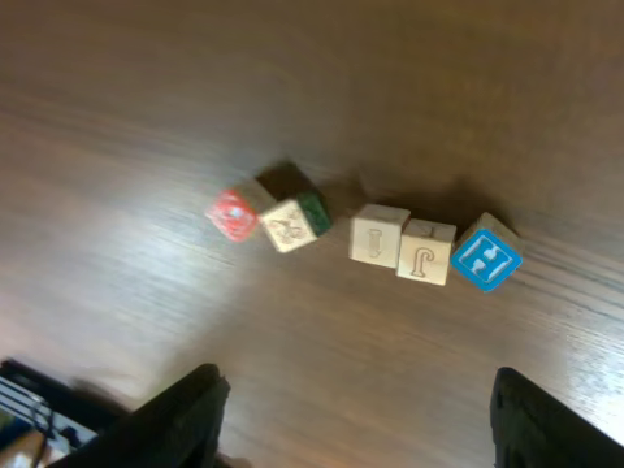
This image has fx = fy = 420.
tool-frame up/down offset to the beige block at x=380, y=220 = 1.1 inches down
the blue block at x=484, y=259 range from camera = 9.3 inches
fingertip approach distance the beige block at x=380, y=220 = 6.4 inches
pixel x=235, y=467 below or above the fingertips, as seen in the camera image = below
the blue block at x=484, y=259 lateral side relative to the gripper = right
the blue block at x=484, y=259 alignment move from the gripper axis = 2.8 inches right / 1.6 inches down
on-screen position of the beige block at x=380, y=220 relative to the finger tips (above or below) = above
